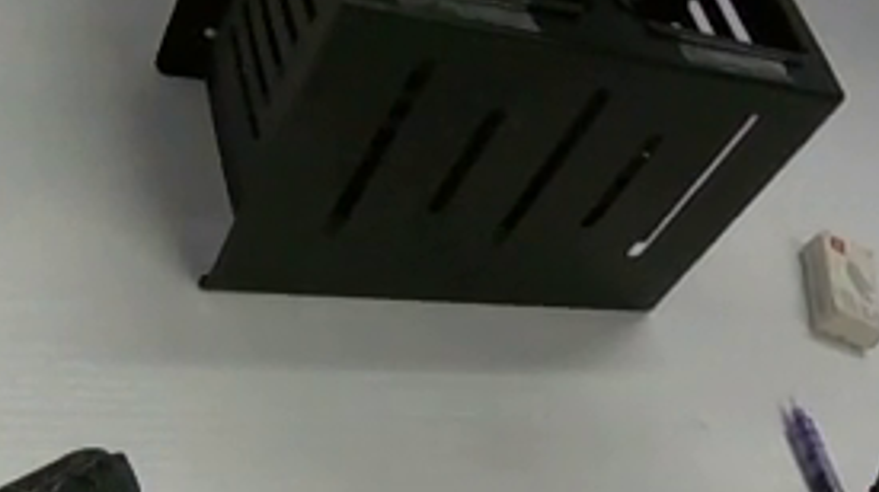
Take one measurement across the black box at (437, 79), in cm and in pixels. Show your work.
True size ≈ 21.8 cm
Edge pixels: (176, 4), (769, 175)
Apparent size = √((769 − 176)² + (175 − 4)²) = 617 px
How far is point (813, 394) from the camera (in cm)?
53.3
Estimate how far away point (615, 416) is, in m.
0.47
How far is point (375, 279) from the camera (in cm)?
43.1
